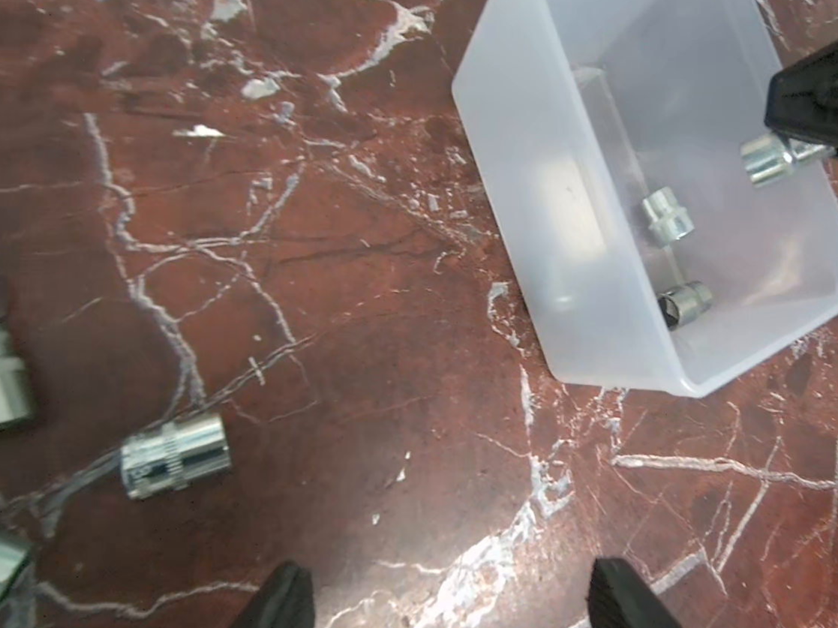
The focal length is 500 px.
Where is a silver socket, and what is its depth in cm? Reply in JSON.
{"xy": [174, 454], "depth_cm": 13.7}
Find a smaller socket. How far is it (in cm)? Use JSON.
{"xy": [669, 223], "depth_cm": 23.4}
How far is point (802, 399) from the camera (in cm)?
27.0
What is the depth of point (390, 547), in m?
0.171
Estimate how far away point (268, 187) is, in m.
0.180
